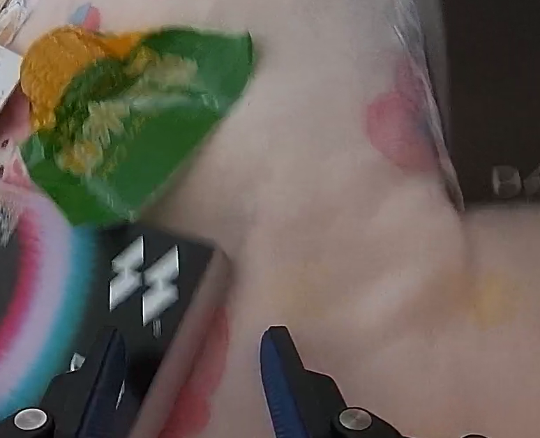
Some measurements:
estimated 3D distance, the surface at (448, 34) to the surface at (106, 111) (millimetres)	135
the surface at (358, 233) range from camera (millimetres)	136
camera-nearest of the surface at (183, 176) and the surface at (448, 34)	surface at (448, 34)
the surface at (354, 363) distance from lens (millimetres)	122
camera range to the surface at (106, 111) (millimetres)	163
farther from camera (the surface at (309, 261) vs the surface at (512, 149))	surface at (309, 261)
